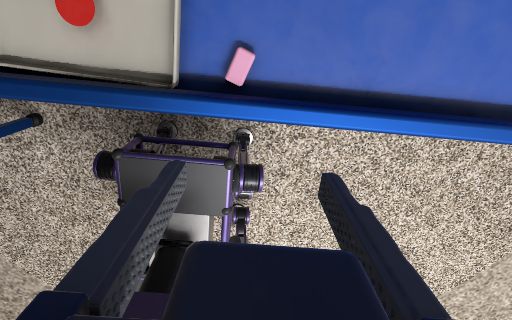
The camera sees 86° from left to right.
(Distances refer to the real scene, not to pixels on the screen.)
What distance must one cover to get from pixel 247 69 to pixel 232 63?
2.2cm

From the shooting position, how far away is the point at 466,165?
1.359m

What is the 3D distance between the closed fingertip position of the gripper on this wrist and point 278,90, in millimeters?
275

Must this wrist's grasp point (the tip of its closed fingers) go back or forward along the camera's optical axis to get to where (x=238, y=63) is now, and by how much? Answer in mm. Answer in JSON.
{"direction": "forward", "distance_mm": 215}

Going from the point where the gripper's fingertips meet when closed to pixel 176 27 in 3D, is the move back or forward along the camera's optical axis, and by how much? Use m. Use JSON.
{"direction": "forward", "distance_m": 0.195}

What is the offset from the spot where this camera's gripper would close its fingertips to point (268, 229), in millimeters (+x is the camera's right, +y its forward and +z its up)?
(69, 1332, -367)

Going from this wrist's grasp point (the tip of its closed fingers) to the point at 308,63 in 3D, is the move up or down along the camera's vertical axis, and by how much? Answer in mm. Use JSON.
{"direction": "up", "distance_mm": 152}

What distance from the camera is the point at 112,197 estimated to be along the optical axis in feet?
4.663

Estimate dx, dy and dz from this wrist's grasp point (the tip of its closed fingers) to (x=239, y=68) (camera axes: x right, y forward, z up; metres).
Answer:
(-0.022, 0.218, 0.140)

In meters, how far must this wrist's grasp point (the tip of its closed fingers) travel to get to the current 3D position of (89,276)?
0.104

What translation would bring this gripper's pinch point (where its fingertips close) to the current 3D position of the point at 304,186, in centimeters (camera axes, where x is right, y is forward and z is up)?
(24.8, 123.2, -12.3)

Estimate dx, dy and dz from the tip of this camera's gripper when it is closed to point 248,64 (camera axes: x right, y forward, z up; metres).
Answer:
(-0.009, 0.216, 0.145)

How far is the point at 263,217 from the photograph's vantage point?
1471 millimetres

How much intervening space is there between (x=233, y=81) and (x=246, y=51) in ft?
0.145

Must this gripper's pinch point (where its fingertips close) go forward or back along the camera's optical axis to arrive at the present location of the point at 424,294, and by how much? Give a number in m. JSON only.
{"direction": "back", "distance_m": 0.085}

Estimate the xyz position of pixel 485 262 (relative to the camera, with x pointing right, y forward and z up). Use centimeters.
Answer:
(132.9, 159.2, -59.3)

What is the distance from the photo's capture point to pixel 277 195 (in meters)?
1.420

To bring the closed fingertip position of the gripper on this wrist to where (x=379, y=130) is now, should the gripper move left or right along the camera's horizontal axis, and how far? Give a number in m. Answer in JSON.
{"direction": "right", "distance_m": 0.178}

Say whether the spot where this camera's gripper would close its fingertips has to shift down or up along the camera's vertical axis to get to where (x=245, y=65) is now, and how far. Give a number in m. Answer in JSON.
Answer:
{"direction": "up", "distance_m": 0.144}
